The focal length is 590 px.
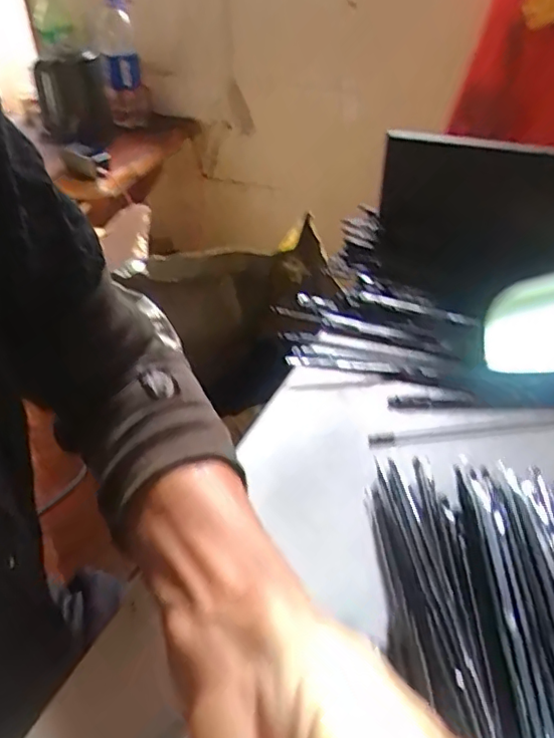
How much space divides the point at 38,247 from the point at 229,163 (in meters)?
1.382

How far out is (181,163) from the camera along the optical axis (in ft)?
5.172

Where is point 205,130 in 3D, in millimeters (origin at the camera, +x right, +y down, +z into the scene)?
(-183, -612, 1492)

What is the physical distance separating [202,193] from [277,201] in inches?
14.36

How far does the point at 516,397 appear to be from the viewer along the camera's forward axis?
404 millimetres

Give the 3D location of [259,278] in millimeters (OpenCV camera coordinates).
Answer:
(-22, -114, 741)

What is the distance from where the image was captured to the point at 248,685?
0.174 meters

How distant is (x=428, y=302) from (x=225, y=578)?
0.327m

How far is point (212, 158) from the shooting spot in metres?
1.519

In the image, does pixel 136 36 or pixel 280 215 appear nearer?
pixel 136 36

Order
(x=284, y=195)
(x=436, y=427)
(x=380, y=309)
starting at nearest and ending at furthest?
(x=436, y=427) < (x=380, y=309) < (x=284, y=195)

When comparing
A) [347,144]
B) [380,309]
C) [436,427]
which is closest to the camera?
[436,427]

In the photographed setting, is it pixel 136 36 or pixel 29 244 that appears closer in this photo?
pixel 29 244

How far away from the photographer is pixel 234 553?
0.217m

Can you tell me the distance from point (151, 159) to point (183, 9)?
33.8cm

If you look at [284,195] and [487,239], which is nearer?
[487,239]

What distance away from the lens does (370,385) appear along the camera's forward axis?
418 mm

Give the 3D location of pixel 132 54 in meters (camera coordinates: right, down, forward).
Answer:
(-0.336, -0.730, 1.345)

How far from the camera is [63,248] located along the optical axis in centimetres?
25.0

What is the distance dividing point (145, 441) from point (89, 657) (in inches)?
4.12

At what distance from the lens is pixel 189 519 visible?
0.235 meters

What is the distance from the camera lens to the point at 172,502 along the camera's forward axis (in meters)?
0.245

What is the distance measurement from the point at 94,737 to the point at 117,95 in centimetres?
143.7
